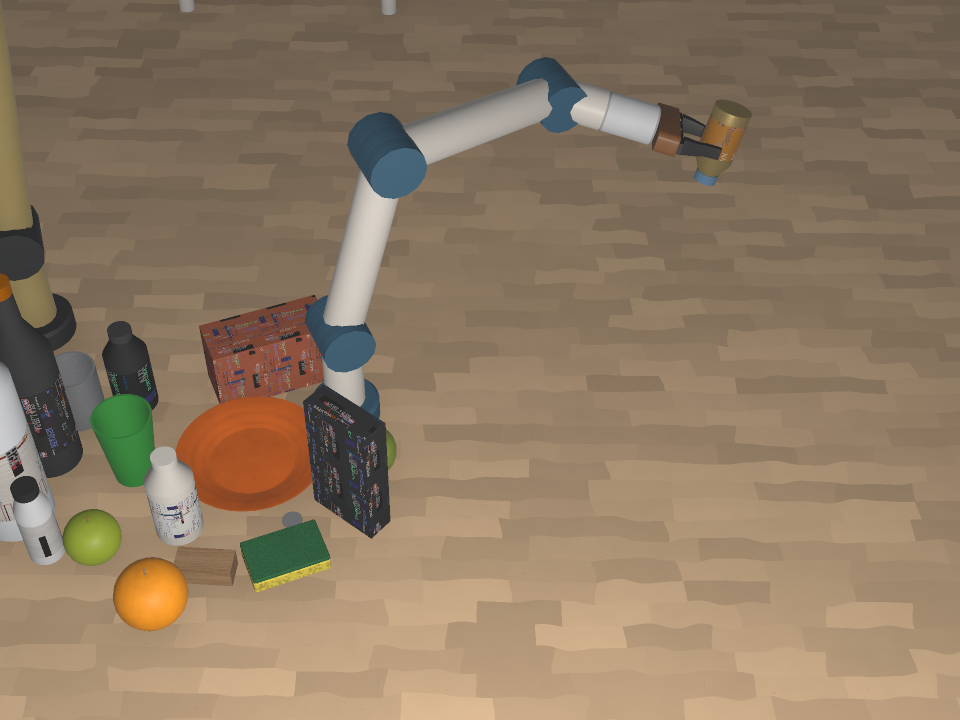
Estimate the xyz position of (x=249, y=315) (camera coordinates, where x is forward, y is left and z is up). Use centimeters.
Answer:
(172.7, 30.7, 5.9)

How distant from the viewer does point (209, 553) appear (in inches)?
60.66

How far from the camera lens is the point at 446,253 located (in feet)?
6.460

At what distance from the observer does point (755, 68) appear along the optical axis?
234.0 cm

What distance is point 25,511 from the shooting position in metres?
1.489

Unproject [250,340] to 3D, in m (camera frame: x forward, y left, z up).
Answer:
(1.694, 0.300, 0.025)

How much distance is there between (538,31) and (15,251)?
1.126 meters

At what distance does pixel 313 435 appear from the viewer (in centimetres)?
153.4

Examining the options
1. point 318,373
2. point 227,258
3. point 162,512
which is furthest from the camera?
point 227,258

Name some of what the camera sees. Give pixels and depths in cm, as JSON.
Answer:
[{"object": "sponge", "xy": [285, 555], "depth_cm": 154.3}, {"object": "cup", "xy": [129, 448], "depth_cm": 157.9}]

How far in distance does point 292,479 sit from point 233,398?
6.25 inches

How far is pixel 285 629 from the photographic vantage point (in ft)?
4.922

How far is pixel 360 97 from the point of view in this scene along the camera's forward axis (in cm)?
225.4

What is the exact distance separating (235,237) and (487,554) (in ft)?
2.303

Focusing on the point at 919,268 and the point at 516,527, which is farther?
the point at 919,268

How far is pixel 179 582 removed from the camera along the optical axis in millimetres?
1471

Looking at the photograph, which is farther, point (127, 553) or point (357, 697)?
point (127, 553)

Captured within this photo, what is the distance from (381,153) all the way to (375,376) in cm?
44.3
